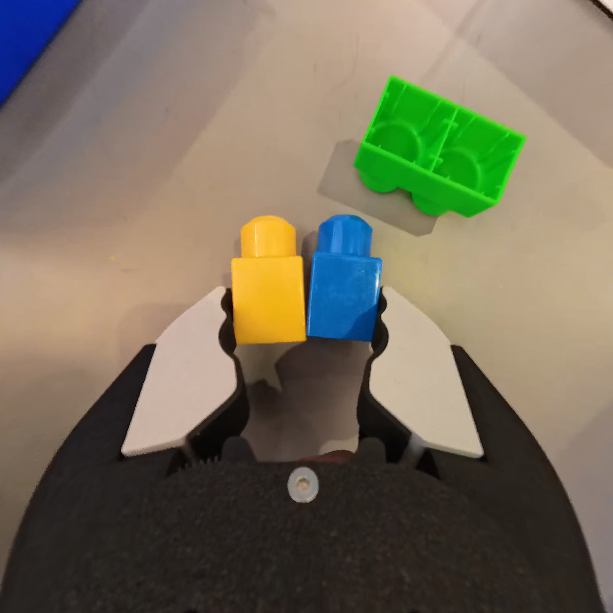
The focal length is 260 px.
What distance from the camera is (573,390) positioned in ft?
0.492

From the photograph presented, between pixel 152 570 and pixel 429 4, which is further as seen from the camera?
pixel 429 4

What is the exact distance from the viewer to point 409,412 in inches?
2.63

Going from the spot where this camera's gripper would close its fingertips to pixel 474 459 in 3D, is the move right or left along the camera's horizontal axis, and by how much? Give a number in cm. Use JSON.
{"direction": "right", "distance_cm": 3.8}

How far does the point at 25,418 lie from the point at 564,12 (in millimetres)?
381

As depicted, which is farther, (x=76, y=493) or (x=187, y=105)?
(x=187, y=105)

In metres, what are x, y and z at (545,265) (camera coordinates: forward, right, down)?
(0.150, 0.139, -0.024)

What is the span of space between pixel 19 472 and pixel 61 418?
0.036 meters

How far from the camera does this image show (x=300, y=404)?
14.6cm

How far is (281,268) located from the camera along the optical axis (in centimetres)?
11.4

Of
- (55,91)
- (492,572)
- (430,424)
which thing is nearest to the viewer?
(492,572)

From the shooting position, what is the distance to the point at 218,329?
0.094m

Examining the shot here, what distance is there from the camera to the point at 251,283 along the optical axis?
11.4 centimetres

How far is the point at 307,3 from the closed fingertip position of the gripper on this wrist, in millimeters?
160

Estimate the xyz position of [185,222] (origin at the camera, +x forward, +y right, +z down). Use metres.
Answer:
(0.143, -0.067, -0.047)

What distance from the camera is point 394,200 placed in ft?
0.482

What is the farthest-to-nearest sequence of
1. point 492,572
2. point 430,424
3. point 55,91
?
point 55,91 → point 430,424 → point 492,572

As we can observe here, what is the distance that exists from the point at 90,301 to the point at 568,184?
28.0cm

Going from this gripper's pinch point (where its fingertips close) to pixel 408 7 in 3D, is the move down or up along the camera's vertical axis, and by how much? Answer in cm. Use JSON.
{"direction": "up", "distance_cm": 16.1}

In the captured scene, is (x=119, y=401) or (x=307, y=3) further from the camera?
(x=307, y=3)

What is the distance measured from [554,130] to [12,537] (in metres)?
0.379

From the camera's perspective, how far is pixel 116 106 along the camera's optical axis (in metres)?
0.141

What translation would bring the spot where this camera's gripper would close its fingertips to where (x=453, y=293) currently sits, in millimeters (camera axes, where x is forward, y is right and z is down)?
(5, 86, 2)

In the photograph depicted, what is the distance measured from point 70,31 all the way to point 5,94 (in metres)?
0.049

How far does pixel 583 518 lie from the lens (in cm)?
15.0

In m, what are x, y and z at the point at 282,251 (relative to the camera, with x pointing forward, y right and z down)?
(0.117, -0.011, -0.025)

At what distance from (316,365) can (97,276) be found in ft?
0.428
